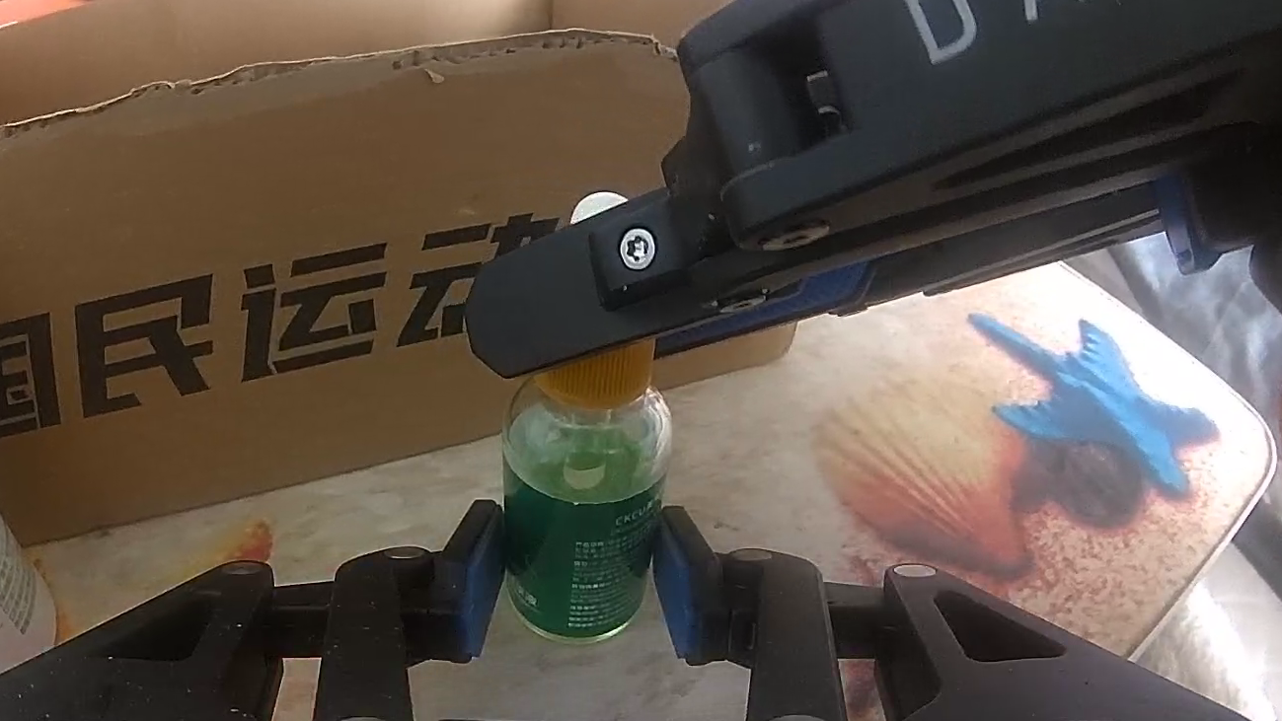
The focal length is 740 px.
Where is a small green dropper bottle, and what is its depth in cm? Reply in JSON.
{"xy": [584, 525], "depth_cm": 11.8}
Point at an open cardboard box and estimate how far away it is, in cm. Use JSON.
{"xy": [303, 311], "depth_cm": 15.6}
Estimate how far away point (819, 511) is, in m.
0.191
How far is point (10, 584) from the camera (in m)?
0.119
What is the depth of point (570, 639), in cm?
14.1
